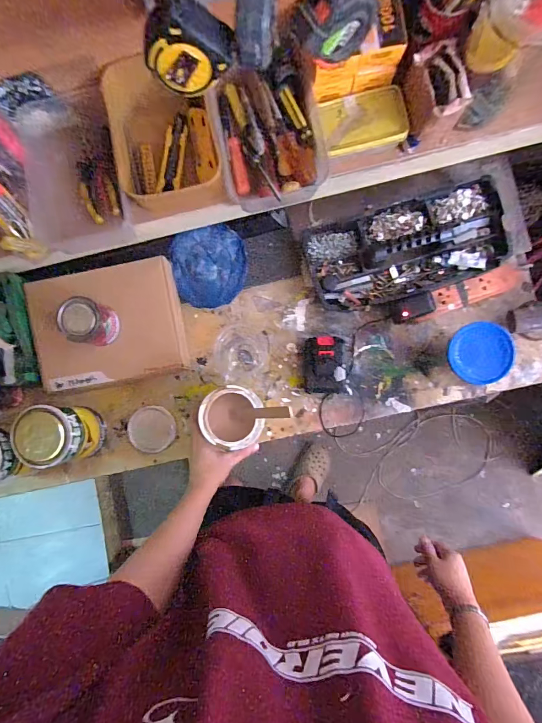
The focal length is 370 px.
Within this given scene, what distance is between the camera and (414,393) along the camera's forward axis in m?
0.722

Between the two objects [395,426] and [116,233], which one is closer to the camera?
[116,233]

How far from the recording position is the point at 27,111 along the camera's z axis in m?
0.585

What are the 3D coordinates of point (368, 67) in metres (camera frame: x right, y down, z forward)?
(0.135, -0.408, 0.573)

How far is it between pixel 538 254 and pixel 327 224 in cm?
54.1

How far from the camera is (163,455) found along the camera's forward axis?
28.12 inches

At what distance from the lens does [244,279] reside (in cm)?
74.6

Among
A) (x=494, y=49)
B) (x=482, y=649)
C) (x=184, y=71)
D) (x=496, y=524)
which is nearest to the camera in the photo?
(x=184, y=71)

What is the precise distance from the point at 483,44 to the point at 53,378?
82.3 cm

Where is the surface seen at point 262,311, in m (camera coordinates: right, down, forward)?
(-0.018, -0.095, 0.748)

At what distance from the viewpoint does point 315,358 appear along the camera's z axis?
2.257 feet

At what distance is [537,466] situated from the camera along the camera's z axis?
129.7cm

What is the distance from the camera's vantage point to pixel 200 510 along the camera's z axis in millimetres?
552

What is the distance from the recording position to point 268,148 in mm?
611

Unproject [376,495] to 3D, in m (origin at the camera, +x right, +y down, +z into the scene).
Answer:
(0.387, 0.503, 1.347)

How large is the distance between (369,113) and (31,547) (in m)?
2.216

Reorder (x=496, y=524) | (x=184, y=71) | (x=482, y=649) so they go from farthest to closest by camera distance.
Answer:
(x=496, y=524) → (x=482, y=649) → (x=184, y=71)

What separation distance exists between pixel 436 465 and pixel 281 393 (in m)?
0.932

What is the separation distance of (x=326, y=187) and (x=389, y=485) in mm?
1078

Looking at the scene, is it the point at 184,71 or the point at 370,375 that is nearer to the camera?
the point at 184,71

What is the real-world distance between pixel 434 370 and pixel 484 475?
0.877 m

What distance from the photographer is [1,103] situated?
55.5 cm

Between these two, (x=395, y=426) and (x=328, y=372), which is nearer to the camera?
(x=328, y=372)
